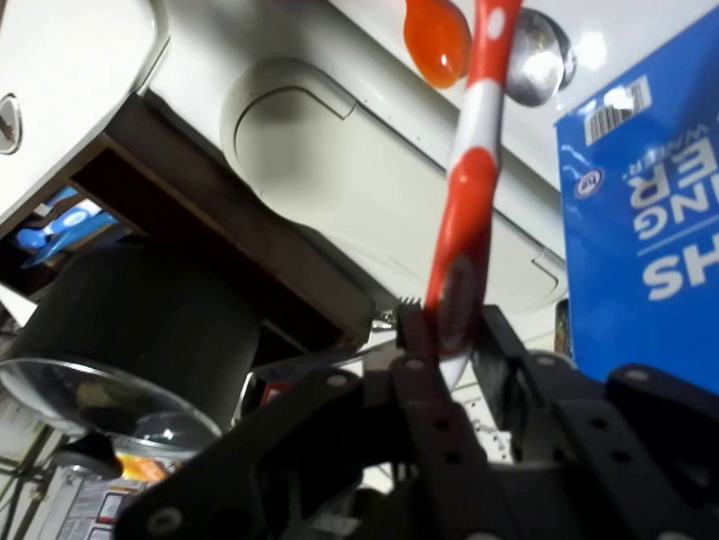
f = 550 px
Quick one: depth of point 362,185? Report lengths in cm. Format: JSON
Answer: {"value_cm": 43.0}
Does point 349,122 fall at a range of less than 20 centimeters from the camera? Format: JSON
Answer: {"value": false}
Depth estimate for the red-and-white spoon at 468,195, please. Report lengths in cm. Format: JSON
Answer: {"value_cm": 14.4}
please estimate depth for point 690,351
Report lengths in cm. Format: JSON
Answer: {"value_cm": 21.3}
